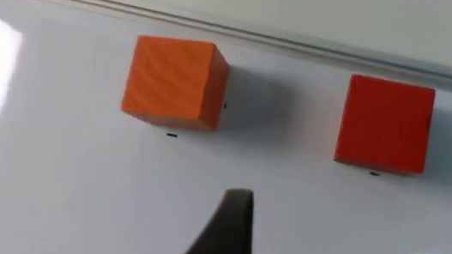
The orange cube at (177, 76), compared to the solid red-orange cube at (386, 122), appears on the left side in the image.
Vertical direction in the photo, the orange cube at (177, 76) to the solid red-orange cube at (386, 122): down.
